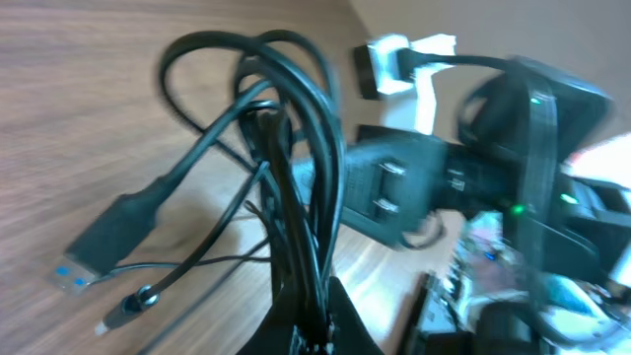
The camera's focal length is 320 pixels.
Please estimate how far the surface at (316, 224) lies from the surface at (173, 235). Use centimetres. Tell me briefly.
Roughly 22.4 cm in a straight line.
Which is farther from the spot the photo was taken from, the surface at (600, 94) or the surface at (301, 319)? Answer in a sentence.
It would be the surface at (600, 94).
What is the distance between the camera and the surface at (173, 235), in centimetres? Tell me briefly.
Roughly 27.1 cm from the viewpoint.
camera to the surface at (254, 16) distance pls
Use centimetres. Answer in a sentence.
It's about 47.6 cm away.
Of the surface at (394, 76) and the surface at (316, 224), which has the smaller depth? Answer in a sentence.
The nearer one is the surface at (316, 224).
